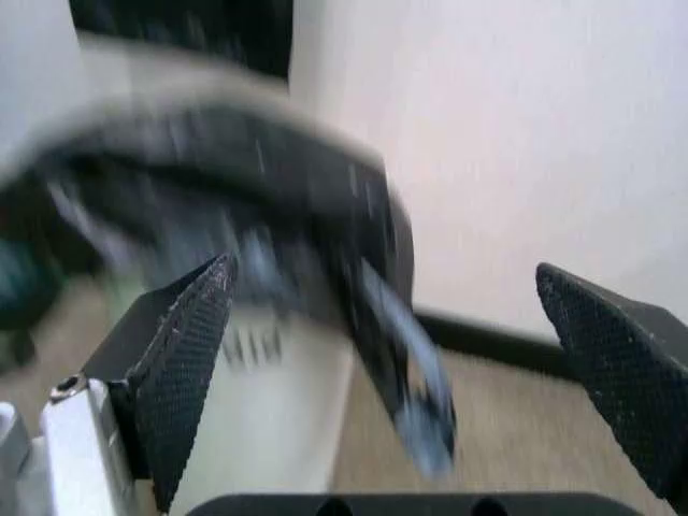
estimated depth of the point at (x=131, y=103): 548 millimeters
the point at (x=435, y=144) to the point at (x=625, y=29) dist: 232 millimeters
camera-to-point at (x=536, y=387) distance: 564 millimeters
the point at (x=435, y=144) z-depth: 486 millimeters
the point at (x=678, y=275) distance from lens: 480 millimeters
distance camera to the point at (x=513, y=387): 560 millimeters
